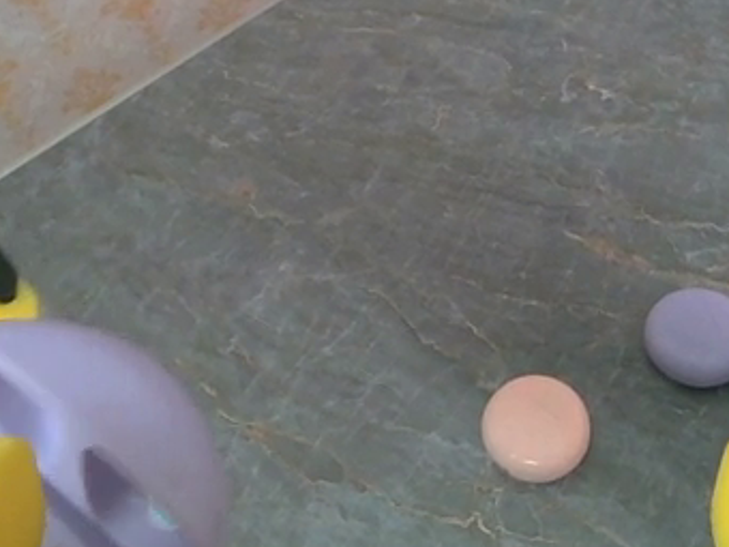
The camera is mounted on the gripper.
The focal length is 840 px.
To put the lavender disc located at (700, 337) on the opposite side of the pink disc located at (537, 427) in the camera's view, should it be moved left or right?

Left.

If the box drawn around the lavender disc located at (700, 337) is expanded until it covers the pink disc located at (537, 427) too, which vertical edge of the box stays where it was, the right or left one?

Right.

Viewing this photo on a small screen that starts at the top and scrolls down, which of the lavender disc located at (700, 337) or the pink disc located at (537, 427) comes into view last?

The pink disc.

